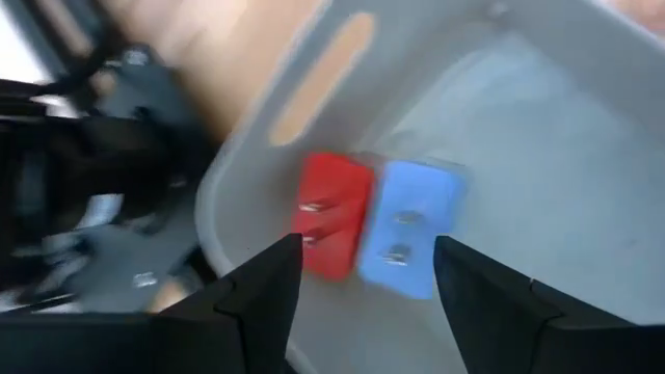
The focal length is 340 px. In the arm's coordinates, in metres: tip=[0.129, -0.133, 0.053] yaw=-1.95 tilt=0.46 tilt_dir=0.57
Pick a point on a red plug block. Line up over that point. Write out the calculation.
Red plug block: pixel (336, 180)
Spot straight below the gripper: (406, 216)
Error right in the image ≈ -0.020 m
Error up in the image ≈ 0.021 m
Image right, in the arm's axes = (cos(yaw), sin(yaw)) = (cos(-1.95), sin(-1.95)) = (-0.370, -0.929)
Image up, in the arm's axes = (-sin(yaw), cos(yaw)) = (0.929, -0.370)
Move = error right * image right + error up * image up = -0.020 * (-0.370, -0.929) + 0.021 * (0.929, -0.370) = (0.027, 0.011) m
Target = tip + move = (0.129, -0.133) + (0.027, 0.011) = (0.156, -0.122) m
Length of the move = sqrt(0.027^2 + 0.011^2) = 0.029 m
Lined up to begin with (within 0.02 m)? 0.029 >= 0.02, so no
